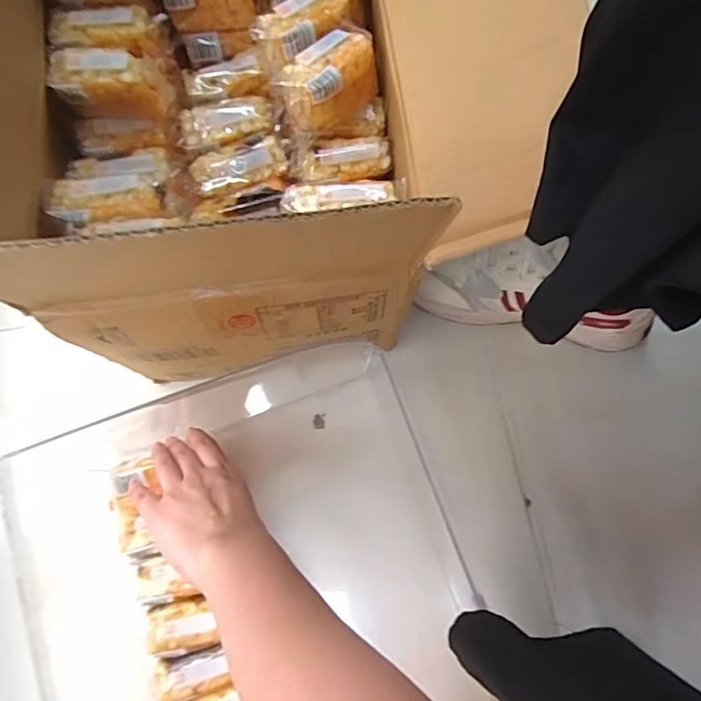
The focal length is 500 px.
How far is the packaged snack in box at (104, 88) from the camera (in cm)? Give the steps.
Endpoints: (46, 79), (176, 85)
Physical size ≈ 10.3 cm
Apparent size = √((176 - 46)² + (85 - 79)²) = 130 px
Distance = focal length × physical size / apparent size = 500 × 10.3 / 130 = 39.6 cm
